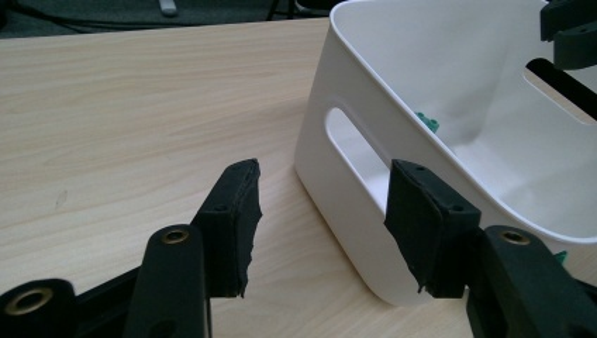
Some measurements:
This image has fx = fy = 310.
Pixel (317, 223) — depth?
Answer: 266 mm
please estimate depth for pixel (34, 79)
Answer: 294 mm
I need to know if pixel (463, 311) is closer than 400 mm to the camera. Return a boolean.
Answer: True
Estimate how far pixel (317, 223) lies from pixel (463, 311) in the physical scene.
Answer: 137 mm
